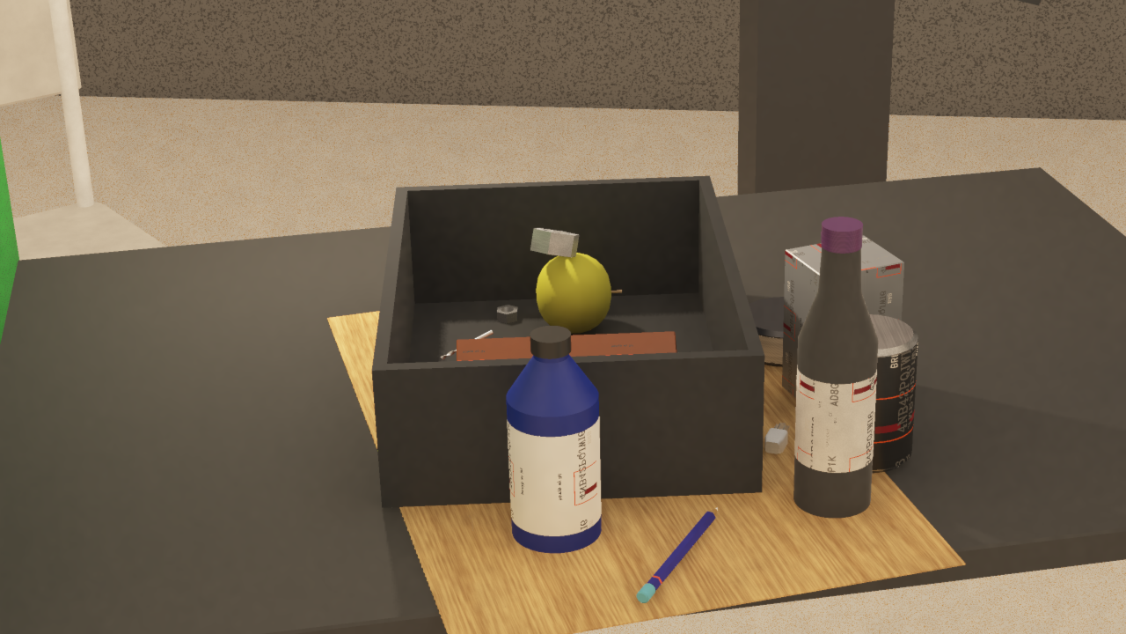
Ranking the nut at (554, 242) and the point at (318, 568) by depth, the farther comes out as the nut at (554, 242).
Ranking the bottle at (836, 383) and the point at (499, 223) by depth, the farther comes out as the point at (499, 223).
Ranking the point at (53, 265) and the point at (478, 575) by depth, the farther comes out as the point at (53, 265).
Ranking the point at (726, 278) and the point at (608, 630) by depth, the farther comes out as the point at (608, 630).
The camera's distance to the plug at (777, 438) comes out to 1.54 m.
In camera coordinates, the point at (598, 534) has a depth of 1.43 m.
